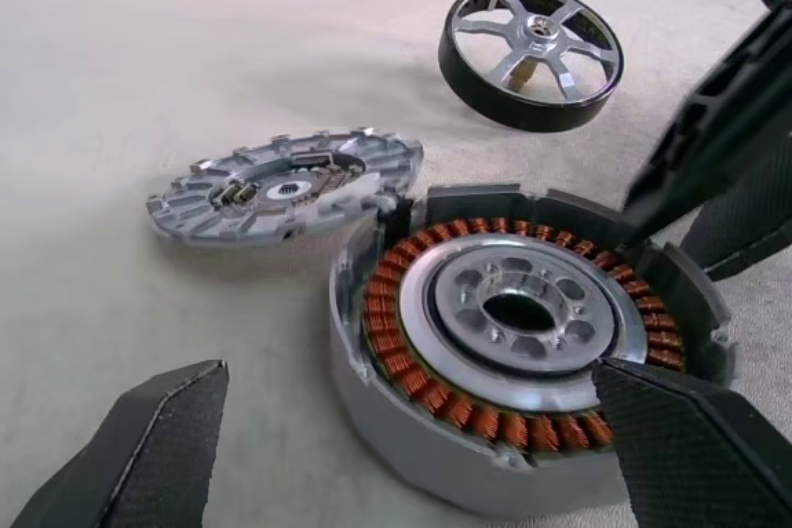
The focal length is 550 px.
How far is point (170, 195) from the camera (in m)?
0.154
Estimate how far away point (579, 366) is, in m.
0.106
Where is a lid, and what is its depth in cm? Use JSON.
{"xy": [281, 196], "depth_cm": 14.8}
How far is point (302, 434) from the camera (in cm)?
10.5
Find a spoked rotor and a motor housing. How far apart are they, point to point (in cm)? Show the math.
Spoked rotor: pixel (535, 57), depth: about 19.1 cm
Motor housing: pixel (518, 368), depth: about 10.5 cm
Gap in the image plane: about 11.0 cm
Depth gap = 19.1 - 10.5 = 8.6 cm
Total distance = sqrt(gap in the image plane^2 + depth gap^2) = sqrt(11.0^2 + 8.6^2) = 14.0 cm
